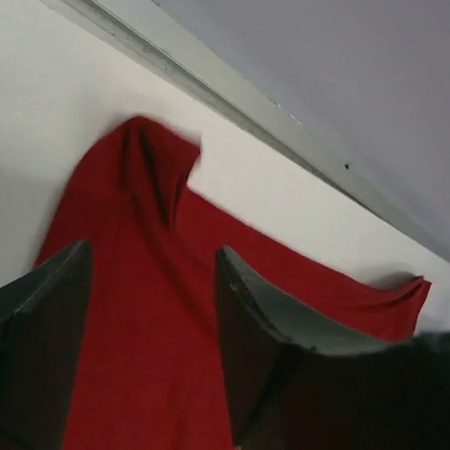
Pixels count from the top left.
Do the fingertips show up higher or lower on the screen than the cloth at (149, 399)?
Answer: higher
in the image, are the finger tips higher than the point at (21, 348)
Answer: yes
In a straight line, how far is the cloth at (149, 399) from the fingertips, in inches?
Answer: 5.6 inches
